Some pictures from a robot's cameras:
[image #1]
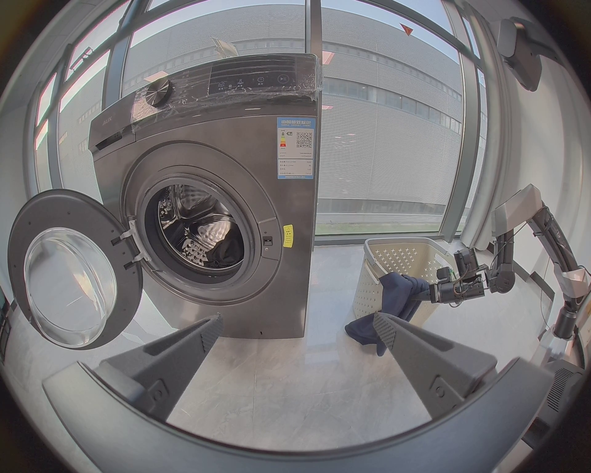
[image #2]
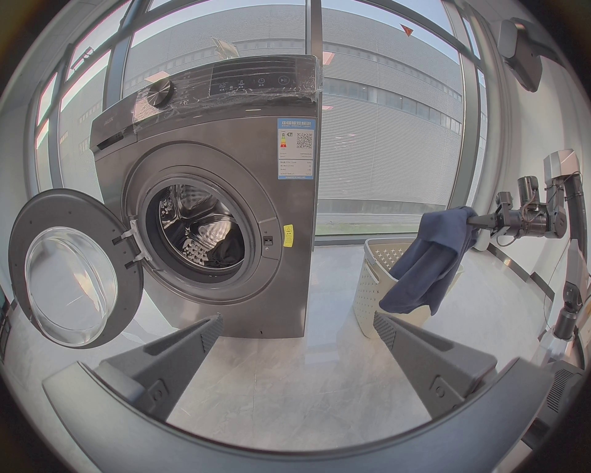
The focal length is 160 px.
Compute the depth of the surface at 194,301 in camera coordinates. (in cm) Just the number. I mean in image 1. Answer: 44.4
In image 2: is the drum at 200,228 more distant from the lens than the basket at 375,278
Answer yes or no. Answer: Yes
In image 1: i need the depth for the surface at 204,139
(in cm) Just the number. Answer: 24.2
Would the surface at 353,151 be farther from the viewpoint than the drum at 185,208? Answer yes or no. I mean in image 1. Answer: Yes
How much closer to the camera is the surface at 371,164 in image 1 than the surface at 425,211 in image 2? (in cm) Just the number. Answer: 21.5
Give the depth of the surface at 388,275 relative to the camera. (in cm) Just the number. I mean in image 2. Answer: 41.4
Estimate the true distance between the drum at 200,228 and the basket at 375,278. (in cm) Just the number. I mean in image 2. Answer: 72.0
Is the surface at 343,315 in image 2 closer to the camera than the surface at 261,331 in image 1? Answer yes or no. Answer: No
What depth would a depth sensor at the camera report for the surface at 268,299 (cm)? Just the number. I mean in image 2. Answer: 44.6
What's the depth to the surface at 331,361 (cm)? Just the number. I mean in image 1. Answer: 49.6
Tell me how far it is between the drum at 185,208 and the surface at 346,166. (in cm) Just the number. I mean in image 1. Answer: 99.9
